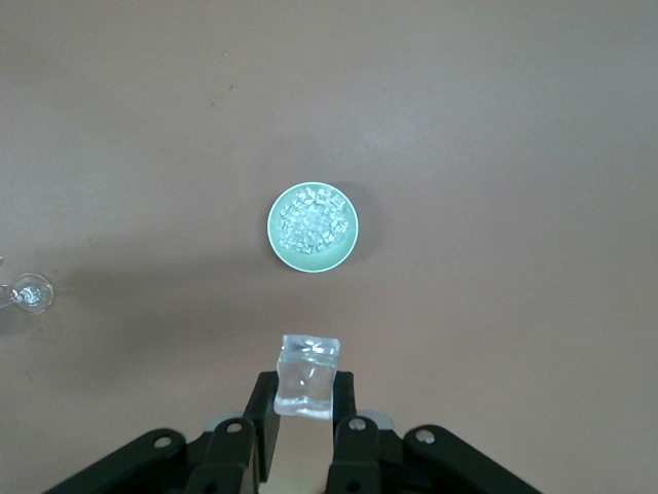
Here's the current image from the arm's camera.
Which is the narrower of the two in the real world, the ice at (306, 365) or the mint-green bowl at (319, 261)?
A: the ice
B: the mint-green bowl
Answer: A
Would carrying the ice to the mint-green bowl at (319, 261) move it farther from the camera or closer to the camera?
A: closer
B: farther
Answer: B
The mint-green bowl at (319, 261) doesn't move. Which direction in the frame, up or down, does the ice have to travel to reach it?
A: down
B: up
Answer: B
